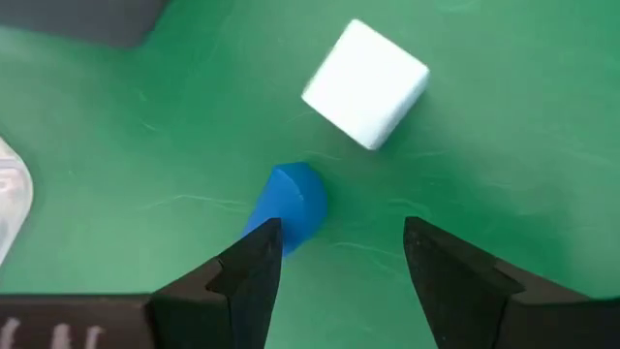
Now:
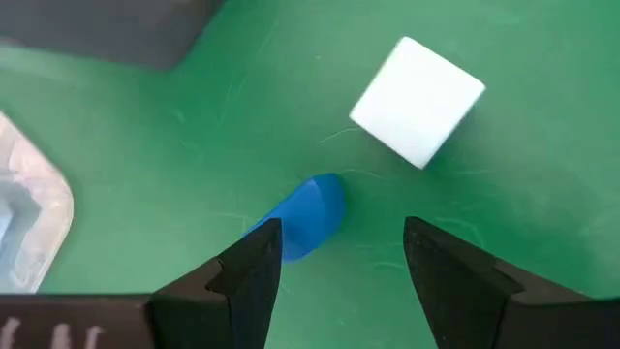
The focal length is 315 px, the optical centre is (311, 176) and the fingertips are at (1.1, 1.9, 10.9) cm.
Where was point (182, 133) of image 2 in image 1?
[144, 114]
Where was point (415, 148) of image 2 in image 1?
[364, 131]
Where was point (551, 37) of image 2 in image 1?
[494, 25]
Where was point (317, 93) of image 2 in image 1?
[276, 76]
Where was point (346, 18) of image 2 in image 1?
[303, 1]
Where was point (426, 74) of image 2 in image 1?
[373, 55]
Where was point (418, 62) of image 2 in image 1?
[366, 46]
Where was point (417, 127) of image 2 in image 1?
[362, 108]
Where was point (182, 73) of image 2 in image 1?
[144, 52]
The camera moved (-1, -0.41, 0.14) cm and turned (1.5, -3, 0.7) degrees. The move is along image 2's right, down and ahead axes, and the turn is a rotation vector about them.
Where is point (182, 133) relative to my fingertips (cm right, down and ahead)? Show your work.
In image 1: (144, 114)
Lens distortion: small, but the parallax is too slight for a reliable depth
Estimated depth ≈ 16.6 cm
Right of the camera = (x − centre x) × depth / focal length = (182 − 311) × 16.6 / 315 = -6.8 cm
Down from the camera = (y − centre y) × depth / focal length = (133 − 176) × 16.6 / 315 = -2.3 cm
Offset = (right, down, depth) − fingertips = (-6.8, -2.3, 16.6) − (1.1, 1.9, 10.9) = (-7.9, -4.2, 5.7) cm
Between the fingers? no
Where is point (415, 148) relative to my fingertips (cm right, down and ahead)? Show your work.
In image 1: (364, 131)
Lens distortion: small
With the camera's turn undone = (364, 131) rotated by (-1.5, 3, -0.7) degrees = (380, 138)
Disparity in x = 380 − 415 = -35 px
Pixels from centre = 380 − 311 = 69 px
Depth = (focal length × move right − pixels from centre × move ahead) / disparity = (315 × (-1) − 69 × 0.14) / (-35) = (-315 − 9.66) / (-35) = -324.66 / (-35) = 9.3 cm
Right of the camera = (x − centre x) × depth / focal length = (415 − 311) × 9.3 / 315 = 3.1 cm
Down from the camera = (y − centre y) × depth / focal length = (148 − 176) × 9.3 / 315 = -0.8 cm
Offset = (right, down, depth) − fingertips = (3.1, -0.8, 9.3) − (1.1, 1.9, 10.9) = (2.0, -2.7, -1.6) cm
Between the fingers? no
